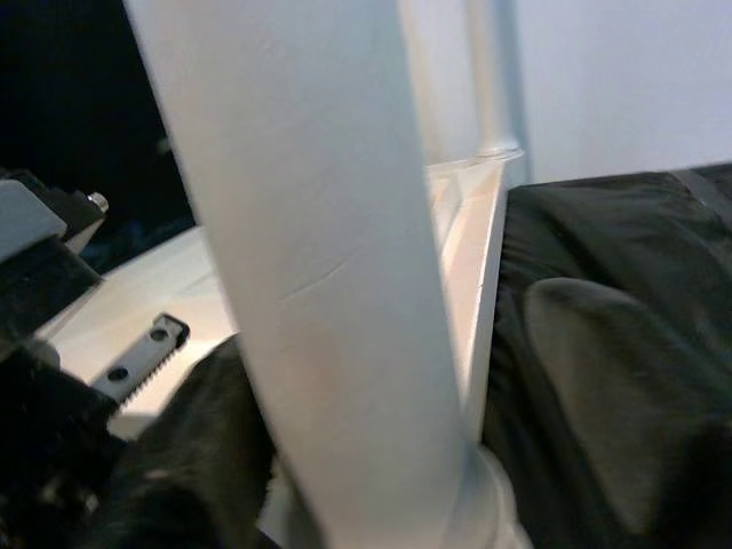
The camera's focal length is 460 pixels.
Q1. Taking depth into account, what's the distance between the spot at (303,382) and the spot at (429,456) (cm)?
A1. roughly 2.6 cm

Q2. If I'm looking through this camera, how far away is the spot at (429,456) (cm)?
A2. Roughly 7.6 cm from the viewpoint.

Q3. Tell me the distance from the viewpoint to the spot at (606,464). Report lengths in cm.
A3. Looks like 6.6 cm.

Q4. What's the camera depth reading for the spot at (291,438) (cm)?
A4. It's roughly 7.0 cm from the lens.

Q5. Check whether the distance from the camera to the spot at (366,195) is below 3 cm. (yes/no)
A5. No

